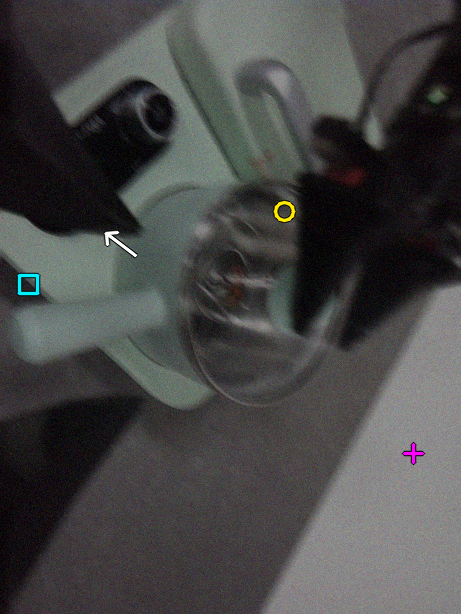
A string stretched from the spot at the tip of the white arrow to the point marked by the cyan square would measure 9.6 inches.
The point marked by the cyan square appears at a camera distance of 13.0 inches.
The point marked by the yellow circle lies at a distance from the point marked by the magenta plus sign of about 19.6 inches.
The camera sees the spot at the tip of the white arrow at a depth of 4.7 inches.
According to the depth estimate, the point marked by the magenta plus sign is 26.1 inches from the camera.
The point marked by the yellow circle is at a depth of 13.1 inches.
